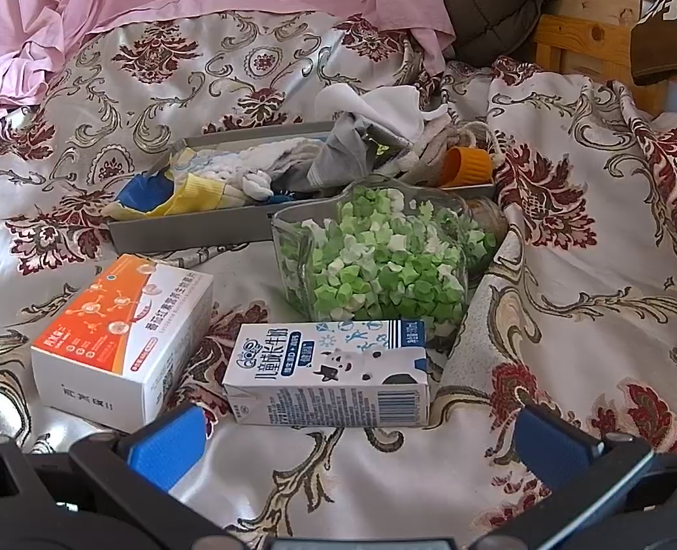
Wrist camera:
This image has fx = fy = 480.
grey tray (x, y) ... (185,233)
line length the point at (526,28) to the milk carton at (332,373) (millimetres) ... 749
